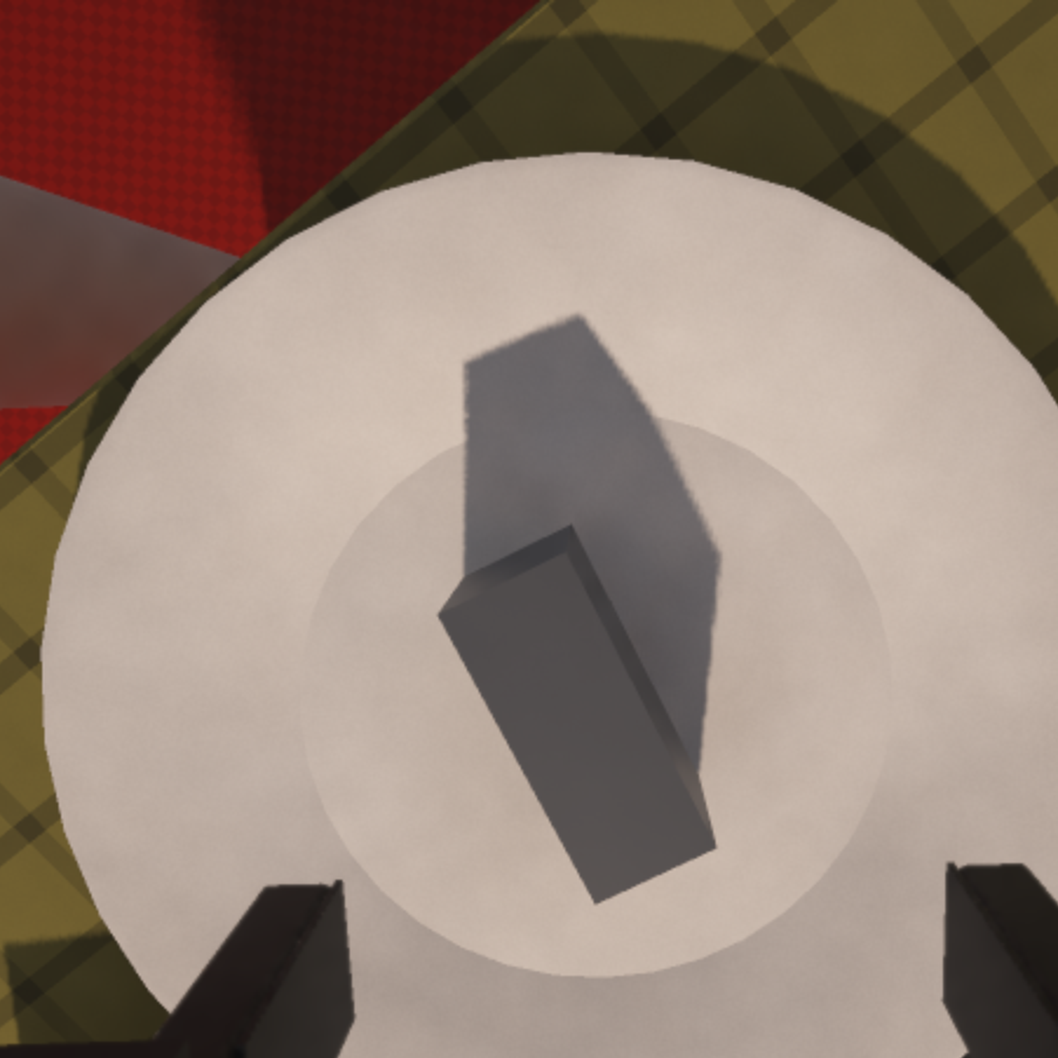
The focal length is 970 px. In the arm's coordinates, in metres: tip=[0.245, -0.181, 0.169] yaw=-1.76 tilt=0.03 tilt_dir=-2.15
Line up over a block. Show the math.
Block: pixel (580, 714)
Going straight down, the gripper lands at: (619, 606)
Error right in the image: about -0.010 m
Error up in the image: about -0.014 m
Image right, in the arm's axes = (cos(yaw), sin(yaw)) = (cos(-1.76), sin(-1.76)) = (-0.188, -0.982)
Image up, in the arm's axes = (-sin(yaw), cos(yaw)) = (0.982, -0.188)
Move = error right * image right + error up * image up = -0.010 * (-0.188, -0.982) + (-0.014) * (0.982, -0.188) = (-0.012, 0.012) m
Goal = tip + move = (0.245, -0.181) + (-0.012, 0.012) = (0.233, -0.169) m
Length of the move = sqrt((-0.012)^2 + 0.012^2) = 0.017 m
Lined up to begin with (within 0.02 m)? 0.017 < 0.02, so yes
